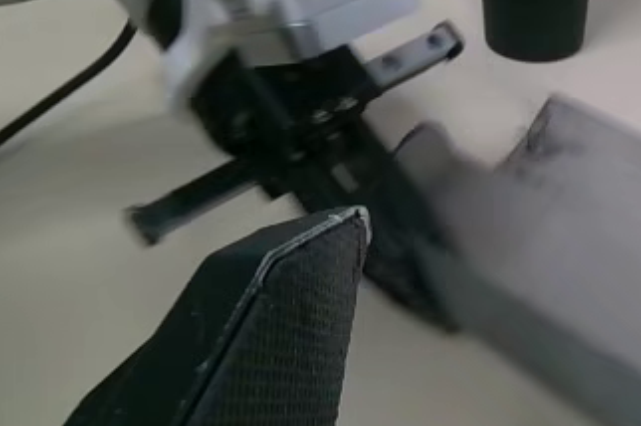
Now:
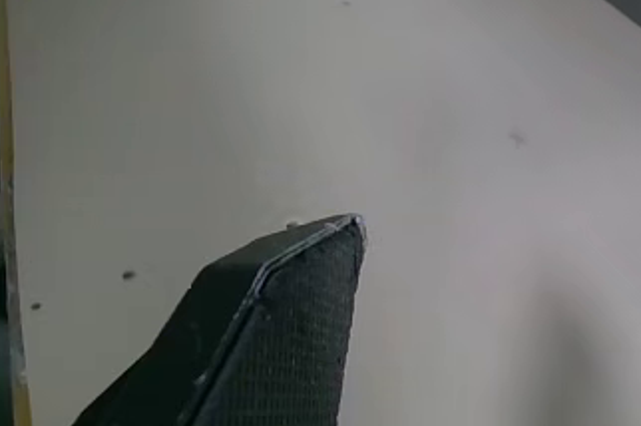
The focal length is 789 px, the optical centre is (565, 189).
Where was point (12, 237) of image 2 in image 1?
out of view
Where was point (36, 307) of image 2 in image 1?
out of view
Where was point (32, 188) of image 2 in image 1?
out of view
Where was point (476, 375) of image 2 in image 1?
out of view
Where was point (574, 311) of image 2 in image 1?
out of view
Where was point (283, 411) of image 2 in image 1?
on the gripper
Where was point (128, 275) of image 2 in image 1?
out of view
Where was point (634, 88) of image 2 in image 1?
out of view
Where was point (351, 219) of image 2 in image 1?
on the gripper
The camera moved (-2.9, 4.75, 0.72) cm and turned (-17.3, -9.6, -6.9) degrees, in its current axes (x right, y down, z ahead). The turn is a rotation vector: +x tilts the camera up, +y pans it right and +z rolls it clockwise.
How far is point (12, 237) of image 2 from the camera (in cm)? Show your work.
Same point in image 1: out of view, so can't triangulate
Depth ≈ 18.4 cm
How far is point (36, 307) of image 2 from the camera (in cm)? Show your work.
Same point in image 1: out of view, so can't triangulate
Depth ≈ 17.2 cm
